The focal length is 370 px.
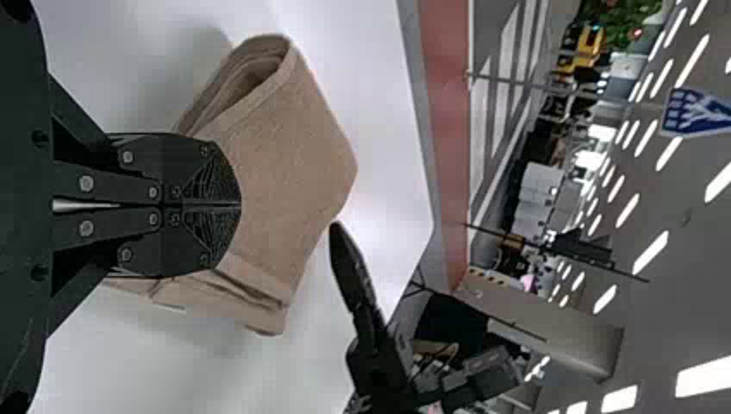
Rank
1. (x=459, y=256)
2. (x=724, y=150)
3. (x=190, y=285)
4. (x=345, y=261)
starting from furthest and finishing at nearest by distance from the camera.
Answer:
(x=459, y=256) > (x=724, y=150) > (x=345, y=261) > (x=190, y=285)

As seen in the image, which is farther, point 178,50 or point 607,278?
point 607,278

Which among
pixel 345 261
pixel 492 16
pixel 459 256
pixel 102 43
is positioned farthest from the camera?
pixel 459 256

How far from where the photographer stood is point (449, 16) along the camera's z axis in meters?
2.642

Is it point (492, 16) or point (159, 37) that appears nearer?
point (159, 37)

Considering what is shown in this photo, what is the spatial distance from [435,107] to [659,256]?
382.0 cm

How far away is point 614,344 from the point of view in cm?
509.4

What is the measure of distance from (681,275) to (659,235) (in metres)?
0.977

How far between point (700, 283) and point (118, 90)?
192.43 inches

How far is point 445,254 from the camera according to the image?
4802 millimetres

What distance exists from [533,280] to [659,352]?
3.762 meters

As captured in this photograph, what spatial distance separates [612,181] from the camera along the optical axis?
7217mm

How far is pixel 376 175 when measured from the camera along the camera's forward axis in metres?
0.553

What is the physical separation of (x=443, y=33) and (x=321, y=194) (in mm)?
2671

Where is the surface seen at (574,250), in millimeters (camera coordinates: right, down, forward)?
(2324, 506, 4123)

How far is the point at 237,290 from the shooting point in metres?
0.311

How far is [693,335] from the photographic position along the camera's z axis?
3453mm

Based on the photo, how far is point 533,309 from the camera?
5.712 metres

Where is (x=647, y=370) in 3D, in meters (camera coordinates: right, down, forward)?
(3.090, 1.806, 4.054)

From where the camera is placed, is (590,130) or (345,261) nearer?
(345,261)

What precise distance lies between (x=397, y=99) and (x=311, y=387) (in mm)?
464

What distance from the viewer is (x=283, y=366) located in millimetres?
495

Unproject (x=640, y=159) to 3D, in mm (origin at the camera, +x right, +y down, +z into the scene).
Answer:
(4664, -780, 6277)
